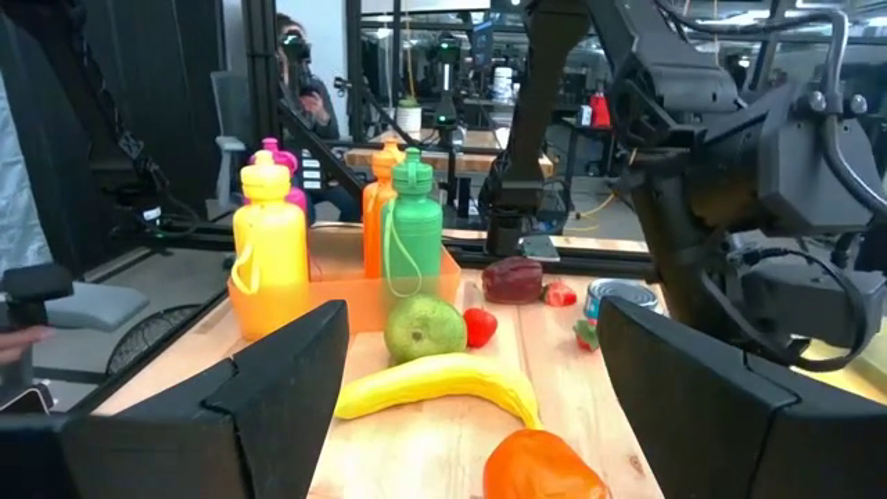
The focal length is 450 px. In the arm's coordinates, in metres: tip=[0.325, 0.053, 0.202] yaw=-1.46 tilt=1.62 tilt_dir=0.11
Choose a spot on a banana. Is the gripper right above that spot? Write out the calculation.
Banana: at (433, 376)
Going straight down, the gripper lands: below the picture
Offset right in the picture ≈ -0.019 m
Offset up in the picture ≈ 0.242 m
Picture right, in the arm's axes = (cos(yaw), sin(yaw)) = (cos(-1.46), sin(-1.46)) = (0.111, -0.994)
Picture up, in the arm's axes = (-sin(yaw), cos(yaw)) = (0.994, 0.111)
Move = offset right × picture right + offset up × picture up = -0.019 × (0.111, -0.994) + 0.242 × (0.994, 0.111) = (0.238, 0.046) m
Goal = tip + move = (0.325, 0.053) + (0.238, 0.046) = (0.563, 0.099) m
Length of the move = √(0.238² + 0.046²) = 0.242 m
Lined up (within 0.02 m)? 0.242 ≥ 0.02, so no
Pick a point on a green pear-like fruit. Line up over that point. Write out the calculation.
Green pear-like fruit: at (426, 331)
Going straight down, the gripper lands: below the picture
Offset right in the picture ≈ -0.026 m
Offset up in the picture ≈ 0.278 m
Picture right, in the arm's axes = (cos(yaw), sin(yaw)) = (cos(-1.46), sin(-1.46)) = (0.111, -0.994)
Picture up, in the arm's axes = (-sin(yaw), cos(yaw)) = (0.994, 0.111)
Move = offset right × picture right + offset up × picture up = -0.026 × (0.111, -0.994) + 0.278 × (0.994, 0.111) = (0.273, 0.057) m
Goal = tip + move = (0.325, 0.053) + (0.273, 0.057) = (0.598, 0.110) m
Length of the move = √(0.273² + 0.057²) = 0.279 m
Lined up before the move (within 0.02 m)? 0.279 ≥ 0.02, so no
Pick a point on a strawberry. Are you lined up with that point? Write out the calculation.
Strawberry: at (481, 323)
Going straight down, the gripper lands: below the picture
Offset right in the picture ≈ 0.031 m
Offset up in the picture ≈ 0.342 m
Picture right, in the arm's axes = (cos(yaw), sin(yaw)) = (cos(-1.46), sin(-1.46)) = (0.111, -0.994)
Picture up, in the arm's axes = (-sin(yaw), cos(yaw)) = (0.994, 0.111)
Move = offset right × picture right + offset up × picture up = 0.031 × (0.111, -0.994) + 0.342 × (0.994, 0.111) = (0.343, 0.007) m
Goal = tip + move = (0.325, 0.053) + (0.343, 0.007) = (0.668, 0.060) m
Length of the move = √(0.343² + 0.007²) = 0.343 m
Lined up (within 0.02 m)? 0.343 ≥ 0.02, so no
